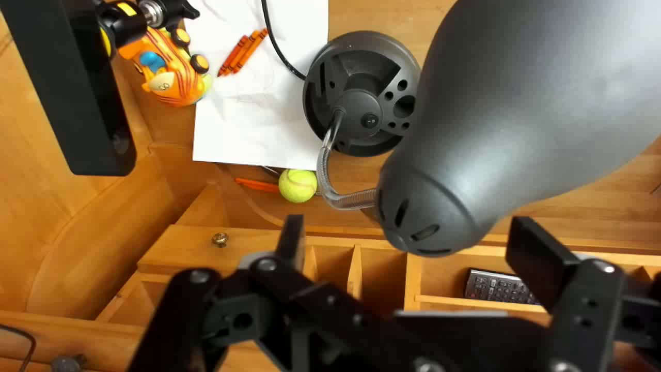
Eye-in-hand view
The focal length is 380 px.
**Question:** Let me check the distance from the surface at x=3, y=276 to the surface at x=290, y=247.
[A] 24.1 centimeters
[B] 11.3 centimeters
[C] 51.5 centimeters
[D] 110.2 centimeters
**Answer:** C

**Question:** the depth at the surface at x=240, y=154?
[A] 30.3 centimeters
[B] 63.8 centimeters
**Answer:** B

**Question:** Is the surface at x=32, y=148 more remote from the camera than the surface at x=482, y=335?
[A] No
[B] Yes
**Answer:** B

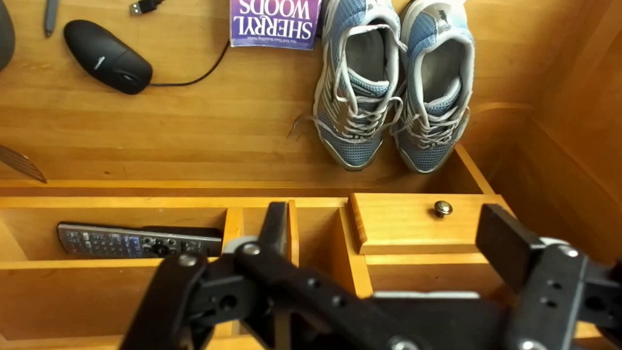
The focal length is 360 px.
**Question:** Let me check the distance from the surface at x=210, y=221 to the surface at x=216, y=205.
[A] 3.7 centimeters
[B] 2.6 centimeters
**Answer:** B

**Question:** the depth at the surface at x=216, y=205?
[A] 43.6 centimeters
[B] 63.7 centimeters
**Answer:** A

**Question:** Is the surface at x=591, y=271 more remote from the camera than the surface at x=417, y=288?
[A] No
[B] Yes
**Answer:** A

